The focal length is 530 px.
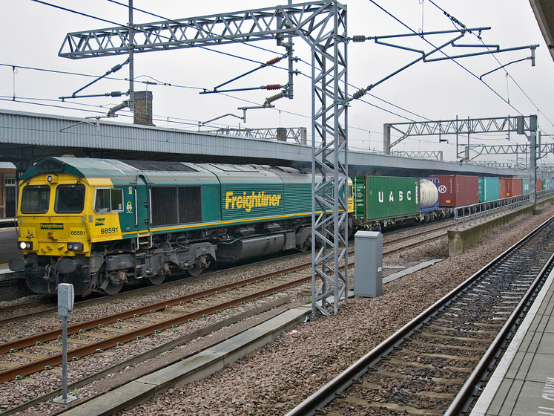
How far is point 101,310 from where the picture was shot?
39.6 feet

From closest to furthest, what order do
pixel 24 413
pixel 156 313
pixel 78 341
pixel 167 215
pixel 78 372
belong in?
1. pixel 24 413
2. pixel 78 372
3. pixel 78 341
4. pixel 156 313
5. pixel 167 215

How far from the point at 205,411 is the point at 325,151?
6638mm

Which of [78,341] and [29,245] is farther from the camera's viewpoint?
[29,245]

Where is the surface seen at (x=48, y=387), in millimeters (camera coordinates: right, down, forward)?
(-3310, 2596, 7612)

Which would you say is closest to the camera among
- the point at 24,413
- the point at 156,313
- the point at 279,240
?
the point at 24,413

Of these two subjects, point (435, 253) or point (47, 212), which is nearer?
point (47, 212)

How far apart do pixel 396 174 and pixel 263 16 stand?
117 feet

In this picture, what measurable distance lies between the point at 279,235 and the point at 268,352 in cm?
1076

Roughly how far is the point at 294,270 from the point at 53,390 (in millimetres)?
10789

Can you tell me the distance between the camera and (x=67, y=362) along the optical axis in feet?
28.8

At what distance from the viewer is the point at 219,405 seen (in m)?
6.64

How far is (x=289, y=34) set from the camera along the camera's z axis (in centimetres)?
1376

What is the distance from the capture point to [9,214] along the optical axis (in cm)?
3660

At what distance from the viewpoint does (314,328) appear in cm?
1050

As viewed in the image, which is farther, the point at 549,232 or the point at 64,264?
the point at 549,232

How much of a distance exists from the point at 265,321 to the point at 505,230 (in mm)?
24815

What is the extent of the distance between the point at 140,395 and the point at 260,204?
40.4ft

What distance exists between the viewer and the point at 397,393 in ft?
23.3

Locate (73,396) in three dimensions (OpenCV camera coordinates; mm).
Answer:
(-2763, 2547, 7120)

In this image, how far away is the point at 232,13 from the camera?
1410 cm

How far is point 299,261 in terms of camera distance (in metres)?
19.7

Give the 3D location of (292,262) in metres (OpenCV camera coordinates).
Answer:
(0.57, 2.01, 19.46)
